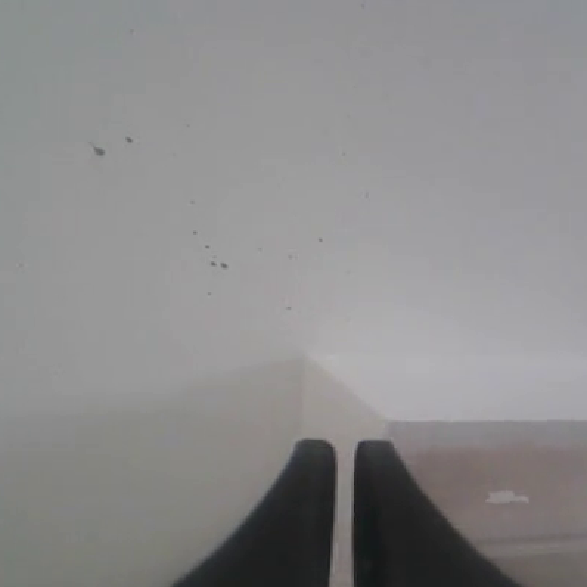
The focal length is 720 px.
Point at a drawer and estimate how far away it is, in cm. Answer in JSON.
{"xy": [524, 493], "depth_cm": 50.8}
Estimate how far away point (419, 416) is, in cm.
46.7
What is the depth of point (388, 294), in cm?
64.5
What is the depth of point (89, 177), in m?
0.571
